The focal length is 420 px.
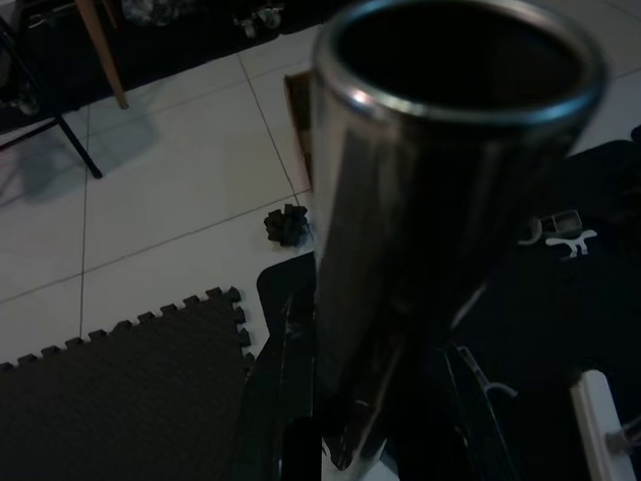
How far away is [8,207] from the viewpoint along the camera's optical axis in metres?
1.211

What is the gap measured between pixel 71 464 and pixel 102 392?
0.414 feet

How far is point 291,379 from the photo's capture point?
0.065 meters

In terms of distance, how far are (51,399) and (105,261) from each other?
0.334 metres

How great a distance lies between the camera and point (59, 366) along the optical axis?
0.863 meters

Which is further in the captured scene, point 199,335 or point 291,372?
point 199,335

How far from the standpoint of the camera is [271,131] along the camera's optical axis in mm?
1188

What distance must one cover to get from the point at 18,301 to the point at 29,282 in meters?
0.050

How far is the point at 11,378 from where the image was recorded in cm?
86.8

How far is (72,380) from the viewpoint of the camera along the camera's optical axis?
0.839 metres

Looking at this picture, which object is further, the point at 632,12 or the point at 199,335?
the point at 632,12

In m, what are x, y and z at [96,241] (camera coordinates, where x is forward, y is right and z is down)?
(1.068, -0.581, 0.002)

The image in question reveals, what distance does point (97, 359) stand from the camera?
0.855 metres

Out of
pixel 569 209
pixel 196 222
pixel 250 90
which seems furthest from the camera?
pixel 250 90

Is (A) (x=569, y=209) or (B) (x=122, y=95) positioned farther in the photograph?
(B) (x=122, y=95)

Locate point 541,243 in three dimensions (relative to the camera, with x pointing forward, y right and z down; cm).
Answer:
(83.4, 45.5, 0.6)

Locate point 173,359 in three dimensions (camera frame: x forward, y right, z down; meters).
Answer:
(0.826, -0.294, 0.239)

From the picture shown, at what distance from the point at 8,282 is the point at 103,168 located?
40.0 centimetres

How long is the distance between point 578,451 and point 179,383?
2.318 feet

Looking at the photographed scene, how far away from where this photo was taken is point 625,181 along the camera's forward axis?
87.2 cm

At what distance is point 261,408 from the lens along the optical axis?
0.204 feet

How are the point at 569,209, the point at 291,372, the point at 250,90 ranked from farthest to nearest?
1. the point at 250,90
2. the point at 569,209
3. the point at 291,372

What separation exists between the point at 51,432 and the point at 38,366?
15.5 cm
